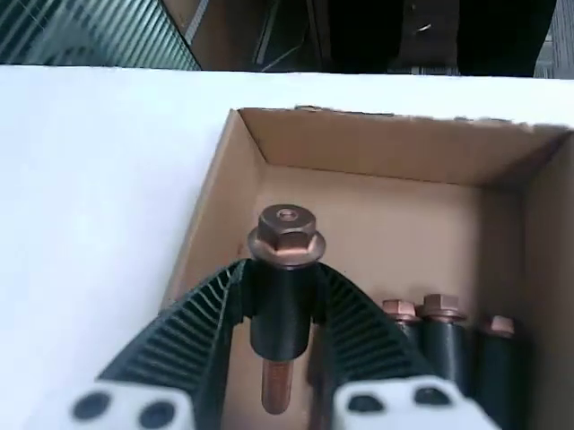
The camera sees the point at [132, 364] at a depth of 88 mm.
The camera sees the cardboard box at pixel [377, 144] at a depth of 208 mm.
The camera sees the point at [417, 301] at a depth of 198 mm.
